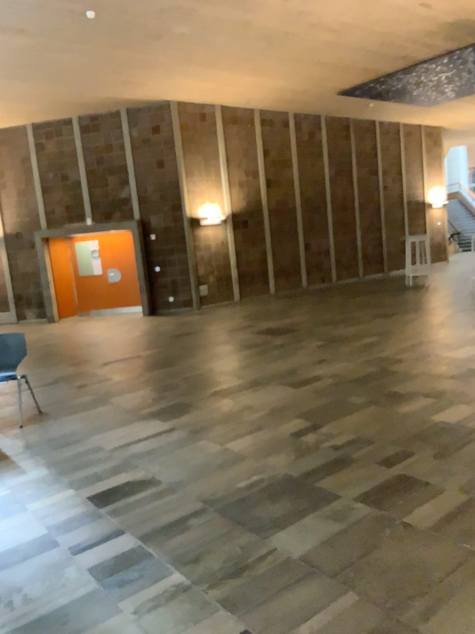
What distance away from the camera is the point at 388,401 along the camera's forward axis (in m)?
4.51

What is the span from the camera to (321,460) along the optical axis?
3484mm

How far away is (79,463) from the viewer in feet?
12.5

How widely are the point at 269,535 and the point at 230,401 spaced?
228cm

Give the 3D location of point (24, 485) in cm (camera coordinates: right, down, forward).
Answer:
(-142, 113, 354)

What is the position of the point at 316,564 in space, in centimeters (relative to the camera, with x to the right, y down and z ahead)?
(35, 113, 239)

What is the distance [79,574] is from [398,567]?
1459 mm

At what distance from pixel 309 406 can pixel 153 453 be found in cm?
145

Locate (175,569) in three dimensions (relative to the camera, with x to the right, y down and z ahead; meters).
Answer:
(-0.29, 1.18, 2.45)

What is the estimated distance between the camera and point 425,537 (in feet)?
8.28

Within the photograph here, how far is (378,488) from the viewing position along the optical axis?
3039mm

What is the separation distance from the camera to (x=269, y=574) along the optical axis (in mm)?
2357

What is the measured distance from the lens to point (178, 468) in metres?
3.57

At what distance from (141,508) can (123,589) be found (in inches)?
28.6

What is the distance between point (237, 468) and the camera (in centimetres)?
349

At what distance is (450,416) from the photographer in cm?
402
